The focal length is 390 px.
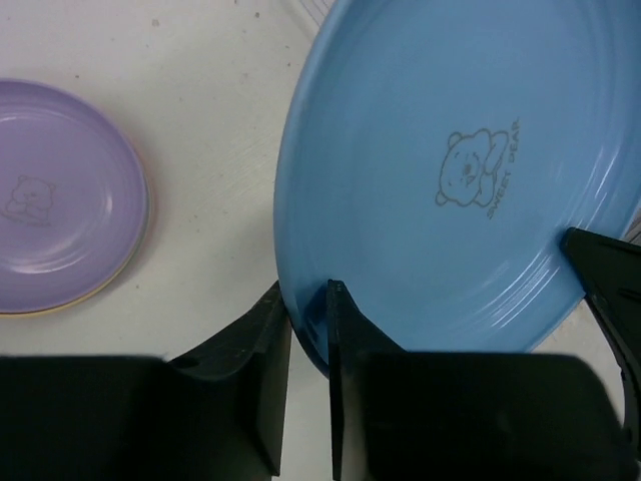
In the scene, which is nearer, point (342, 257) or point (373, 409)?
point (373, 409)

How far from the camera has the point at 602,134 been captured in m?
0.196

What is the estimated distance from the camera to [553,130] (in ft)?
0.602

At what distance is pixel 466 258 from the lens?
19.5 cm

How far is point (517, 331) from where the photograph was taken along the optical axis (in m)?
0.209

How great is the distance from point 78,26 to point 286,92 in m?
0.215

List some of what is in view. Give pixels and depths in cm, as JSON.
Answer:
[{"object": "blue plate", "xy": [451, 180], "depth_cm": 16.8}]

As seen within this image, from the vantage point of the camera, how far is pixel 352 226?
14.8 centimetres

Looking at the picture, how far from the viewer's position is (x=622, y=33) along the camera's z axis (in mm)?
168

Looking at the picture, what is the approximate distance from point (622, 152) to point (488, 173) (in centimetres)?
8.5

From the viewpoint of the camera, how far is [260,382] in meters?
0.073

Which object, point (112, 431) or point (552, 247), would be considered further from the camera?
point (552, 247)

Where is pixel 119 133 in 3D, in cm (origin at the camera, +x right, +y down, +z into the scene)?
(-18.2, -10.0, 34.8)

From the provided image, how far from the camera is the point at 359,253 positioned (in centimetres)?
15.6

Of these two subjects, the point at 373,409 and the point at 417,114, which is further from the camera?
the point at 417,114

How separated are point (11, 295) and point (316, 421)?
328mm

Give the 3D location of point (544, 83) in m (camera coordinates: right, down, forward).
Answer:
(0.095, -0.070, 0.166)

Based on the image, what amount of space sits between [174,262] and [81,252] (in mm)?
85
